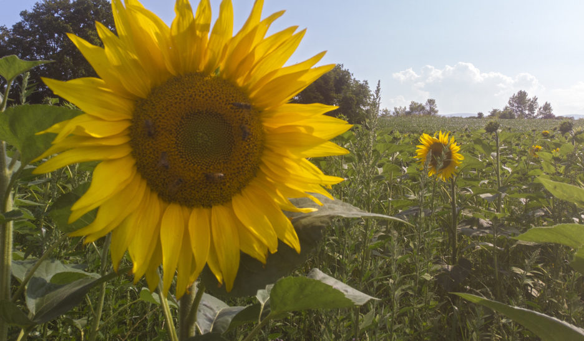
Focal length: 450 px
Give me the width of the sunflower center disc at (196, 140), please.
roughly 133 mm
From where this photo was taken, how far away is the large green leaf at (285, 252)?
roughly 441 mm
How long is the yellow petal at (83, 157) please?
roughly 91 mm
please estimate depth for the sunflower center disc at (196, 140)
roughly 459 mm
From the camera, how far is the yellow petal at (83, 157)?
roughly 405 mm
